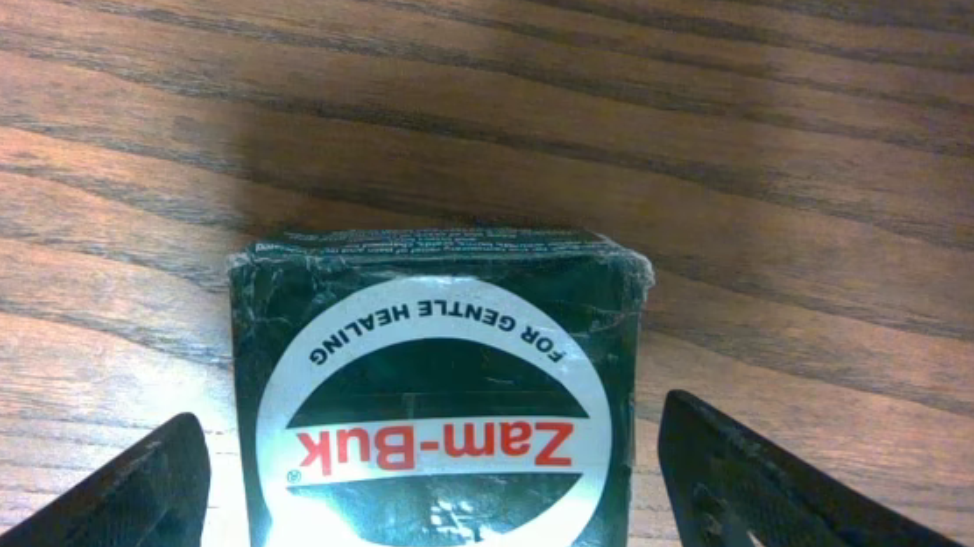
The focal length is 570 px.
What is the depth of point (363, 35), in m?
0.103
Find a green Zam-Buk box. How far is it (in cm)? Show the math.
Location: (437, 344)
Edge pixels: (237, 397), (631, 397)
Size in the image = 631 − 237 = 394 px
Actual size ≈ 6.1 cm
Distance = focal length × actual size / size in the image = 570 × 6.1 / 394 = 8.8 cm
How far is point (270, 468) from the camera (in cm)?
8.7
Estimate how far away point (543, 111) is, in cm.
10.6
